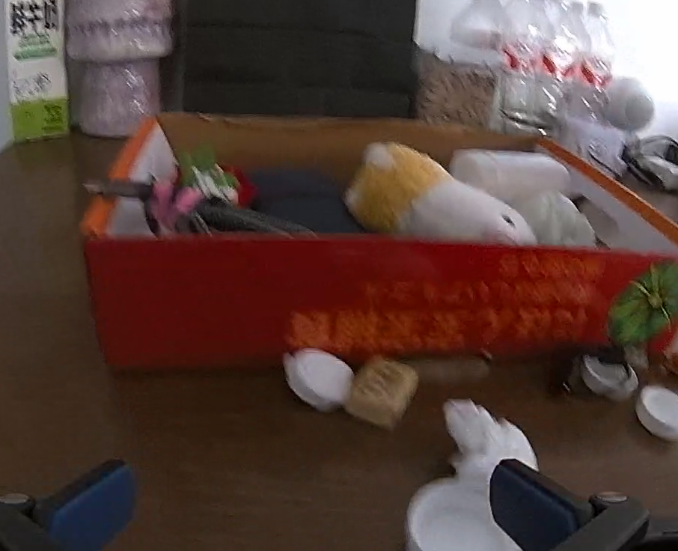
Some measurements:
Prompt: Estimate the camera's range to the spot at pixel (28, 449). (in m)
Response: About 0.201 m

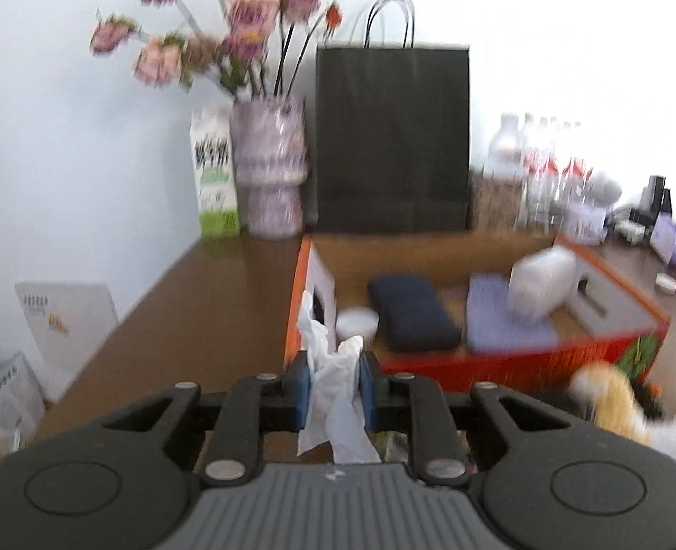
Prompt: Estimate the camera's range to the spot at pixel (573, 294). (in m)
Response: About 0.385 m

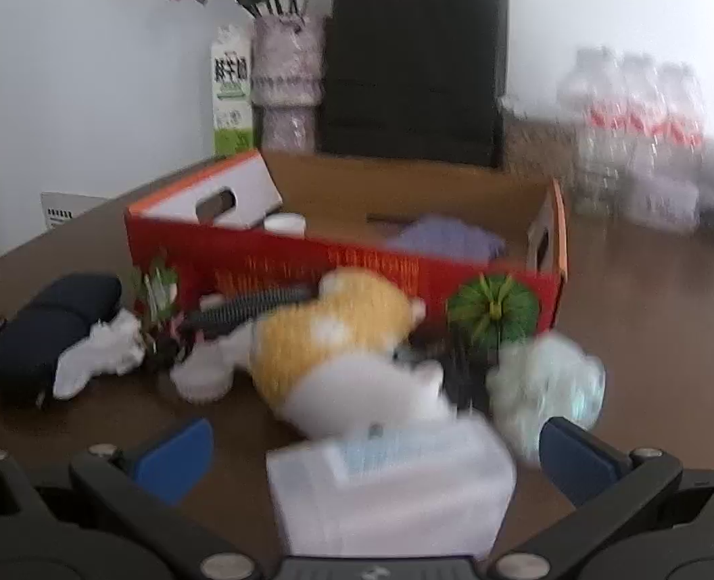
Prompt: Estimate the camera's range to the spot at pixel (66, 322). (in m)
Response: About 0.312 m

